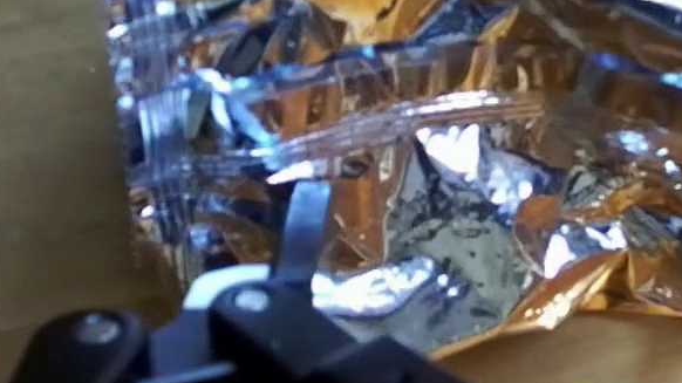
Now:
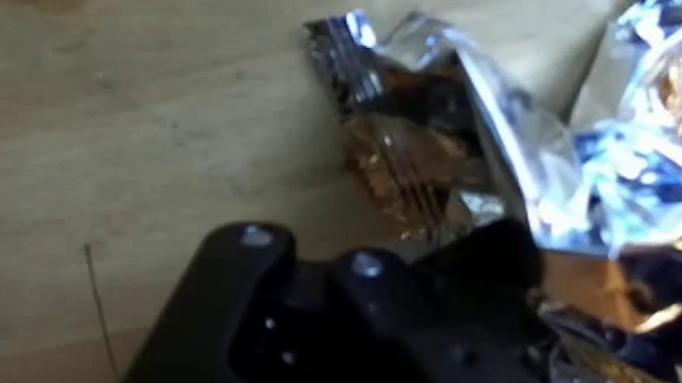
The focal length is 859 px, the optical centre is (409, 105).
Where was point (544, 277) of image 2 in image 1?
moved
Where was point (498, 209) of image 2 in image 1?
moved
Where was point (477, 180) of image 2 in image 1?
moved
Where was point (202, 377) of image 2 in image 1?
on the gripper
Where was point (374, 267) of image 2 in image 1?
on the gripper
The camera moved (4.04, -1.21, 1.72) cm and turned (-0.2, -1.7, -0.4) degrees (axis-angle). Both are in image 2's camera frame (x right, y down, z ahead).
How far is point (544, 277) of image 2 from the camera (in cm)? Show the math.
In image 1: it moved, so can't triangulate
Estimated depth ≈ 12.7 cm
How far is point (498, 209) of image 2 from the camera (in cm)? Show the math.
In image 1: it moved, so can't triangulate
Estimated depth ≈ 14.2 cm
